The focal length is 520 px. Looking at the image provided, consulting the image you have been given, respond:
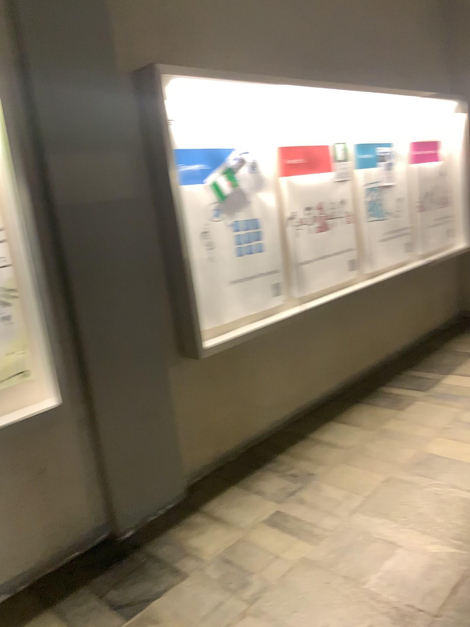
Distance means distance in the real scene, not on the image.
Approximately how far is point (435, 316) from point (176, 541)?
3.18 meters

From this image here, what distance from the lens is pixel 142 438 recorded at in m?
2.64

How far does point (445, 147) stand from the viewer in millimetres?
4422

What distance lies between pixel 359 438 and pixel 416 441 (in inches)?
13.0

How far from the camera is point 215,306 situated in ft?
10.1

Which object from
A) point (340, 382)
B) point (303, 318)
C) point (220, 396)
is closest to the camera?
point (220, 396)

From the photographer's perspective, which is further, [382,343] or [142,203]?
[382,343]

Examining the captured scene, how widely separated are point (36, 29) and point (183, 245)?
112 cm

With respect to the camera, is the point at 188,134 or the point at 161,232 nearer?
the point at 161,232

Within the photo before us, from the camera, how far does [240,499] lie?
107 inches

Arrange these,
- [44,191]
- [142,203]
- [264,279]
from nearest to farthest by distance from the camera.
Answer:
[44,191] → [142,203] → [264,279]

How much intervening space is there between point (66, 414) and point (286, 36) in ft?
9.28

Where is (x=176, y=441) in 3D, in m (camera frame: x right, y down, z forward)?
(-0.30, 0.71, 2.76)

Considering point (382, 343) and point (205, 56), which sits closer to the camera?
point (205, 56)

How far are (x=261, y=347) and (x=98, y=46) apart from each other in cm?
189

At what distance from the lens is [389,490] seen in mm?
2646

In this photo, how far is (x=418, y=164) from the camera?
4277mm

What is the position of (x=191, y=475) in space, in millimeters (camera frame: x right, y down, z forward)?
(-240, 941, 2924)

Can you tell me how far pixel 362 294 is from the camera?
13.1 feet

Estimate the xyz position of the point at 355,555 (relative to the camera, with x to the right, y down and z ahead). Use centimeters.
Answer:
(51, 105, 220)

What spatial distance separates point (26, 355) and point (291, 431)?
1.85 m

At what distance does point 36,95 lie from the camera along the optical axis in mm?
2049

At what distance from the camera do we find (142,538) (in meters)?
2.53
